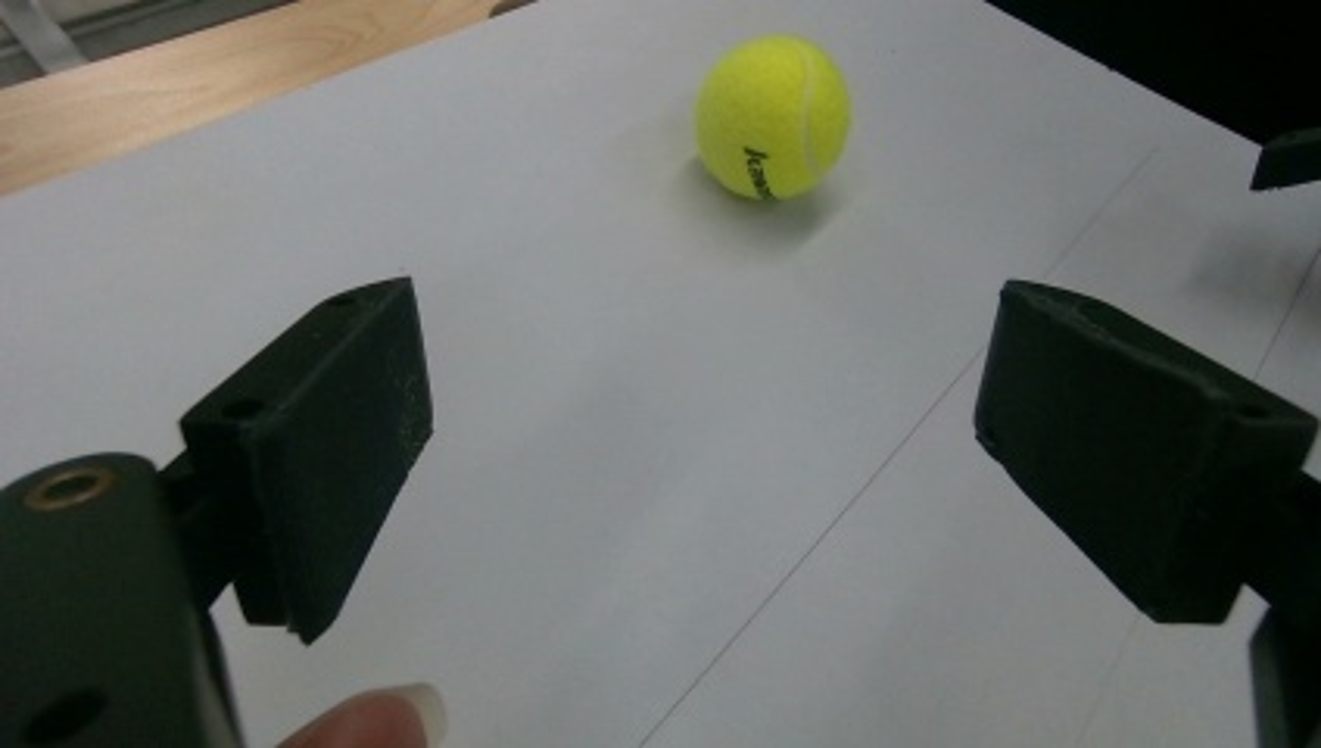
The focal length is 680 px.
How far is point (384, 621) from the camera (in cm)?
18.9
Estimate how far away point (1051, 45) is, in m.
0.44
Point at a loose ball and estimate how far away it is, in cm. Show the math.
Pixel: (771, 119)
Opposite edges: (696, 116), (848, 116)
Size in pixels = 848 - 696 = 152 px
Actual size: about 6.2 cm
Depth = focal length * actual size / size in pixels = 680 * 6.2 / 152 = 27.7 cm
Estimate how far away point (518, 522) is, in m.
0.21
